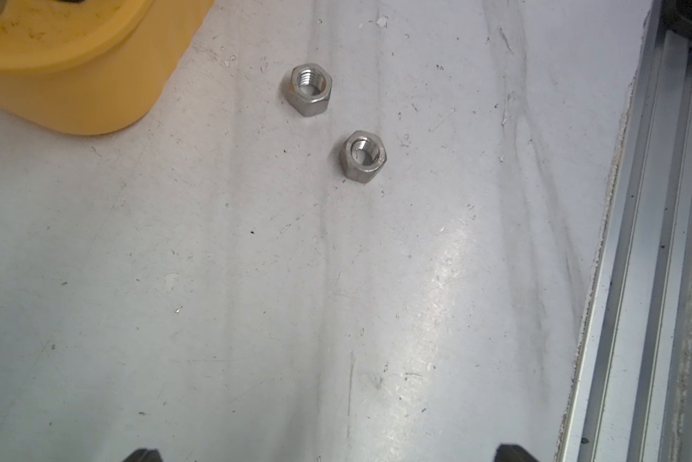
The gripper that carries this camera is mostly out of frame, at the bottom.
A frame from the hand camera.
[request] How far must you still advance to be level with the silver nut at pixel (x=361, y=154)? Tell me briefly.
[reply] The silver nut at pixel (x=361, y=154): 14.6 cm.
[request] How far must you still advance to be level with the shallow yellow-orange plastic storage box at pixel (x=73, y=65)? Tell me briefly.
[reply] The shallow yellow-orange plastic storage box: 7.9 cm.
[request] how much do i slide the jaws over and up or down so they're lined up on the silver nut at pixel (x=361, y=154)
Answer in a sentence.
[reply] Adjust 2.8 cm right and 4.7 cm up.
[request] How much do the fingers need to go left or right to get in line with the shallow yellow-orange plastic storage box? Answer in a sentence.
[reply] I'd say 8.6 cm left.
